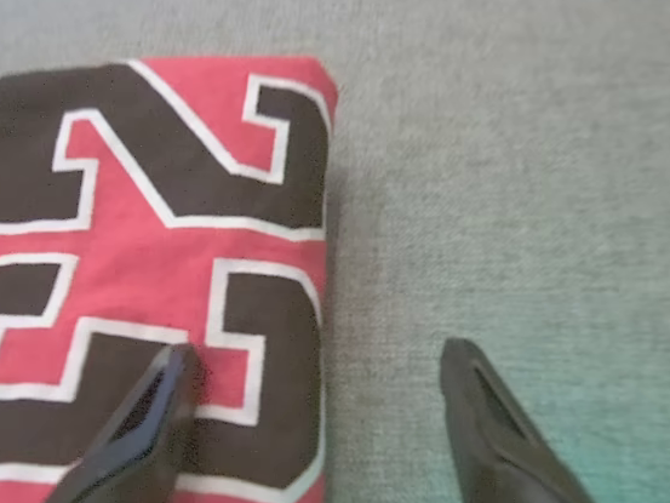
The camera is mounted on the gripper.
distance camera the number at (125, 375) 3.7 inches
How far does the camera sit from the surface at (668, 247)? 4.9 inches
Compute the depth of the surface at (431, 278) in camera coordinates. 5.1 inches
